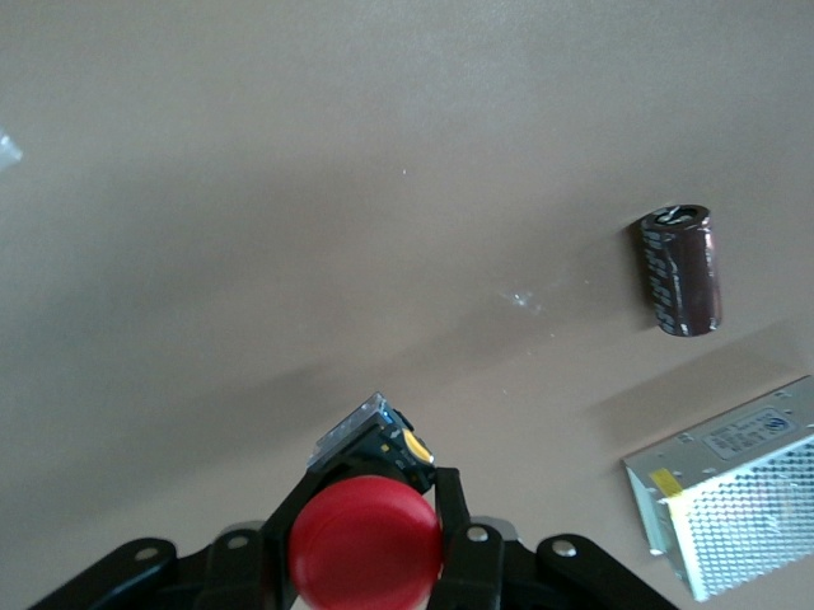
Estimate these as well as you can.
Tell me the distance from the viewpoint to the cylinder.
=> 9.2 inches
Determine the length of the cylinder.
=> 2.7 inches
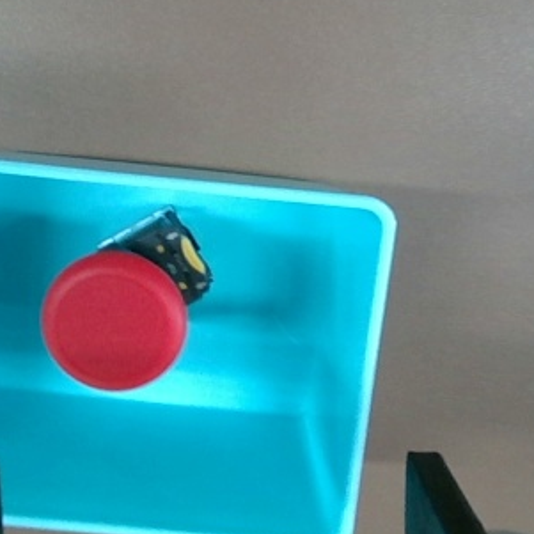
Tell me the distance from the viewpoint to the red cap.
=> 7.5 inches
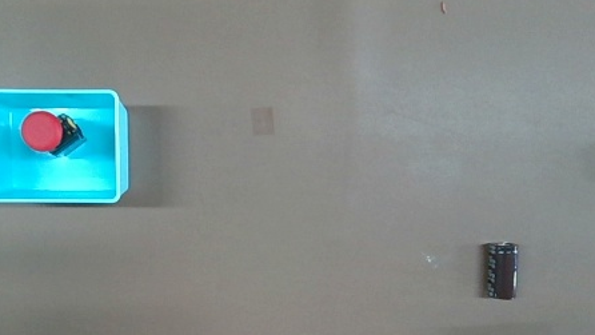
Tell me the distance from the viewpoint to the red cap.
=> 19.5 inches
